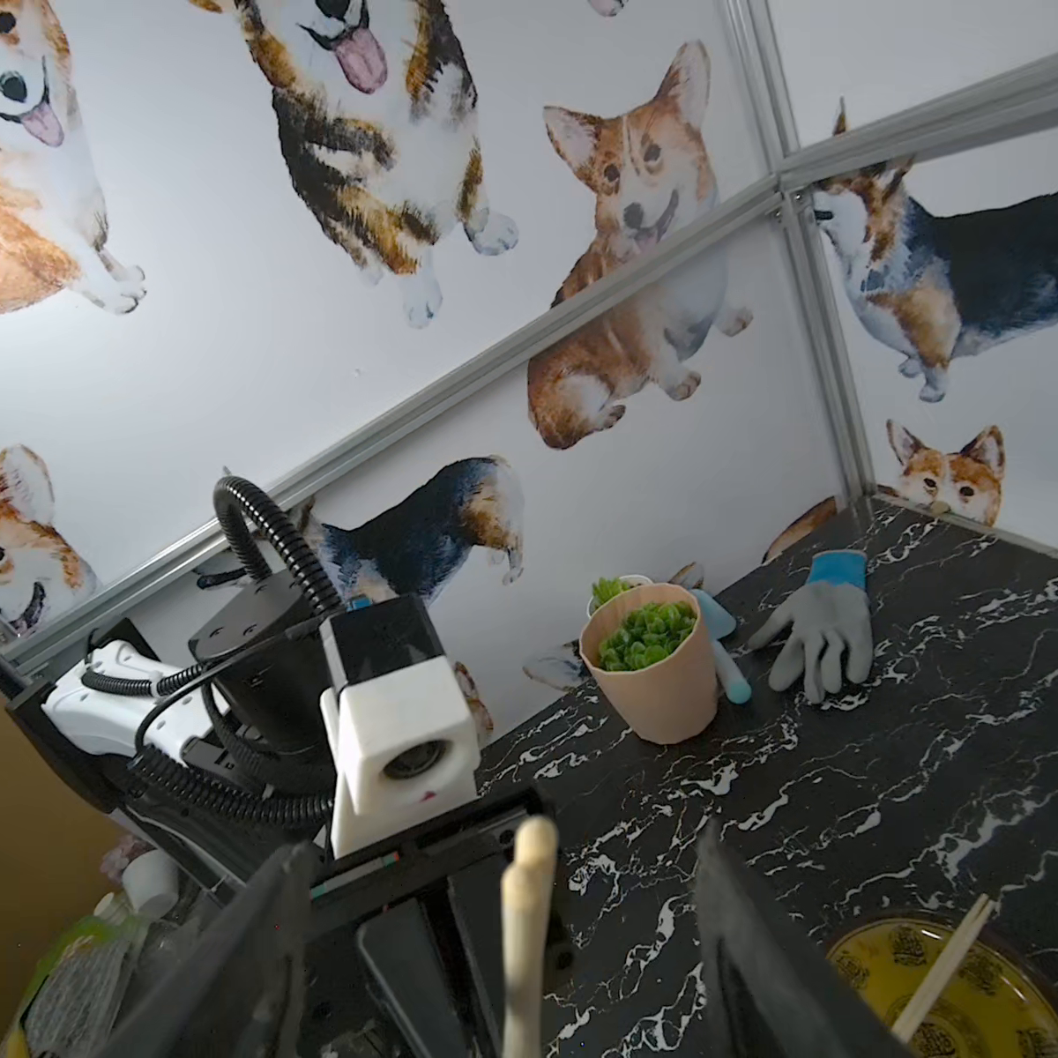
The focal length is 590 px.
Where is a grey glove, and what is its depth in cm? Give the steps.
Location: (824, 611)
Endpoints: (788, 598), (870, 665)
Size in the image = sqrt((870 - 788)**2 + (665 - 598)**2) = 106 px
Physical size ~ 11.5 cm
Distance from the camera = focal length * physical size / size in the image = 590 * 11.5 / 106 = 64.0 cm
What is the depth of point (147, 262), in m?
0.582
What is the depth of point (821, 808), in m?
0.530
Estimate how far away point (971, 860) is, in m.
0.446
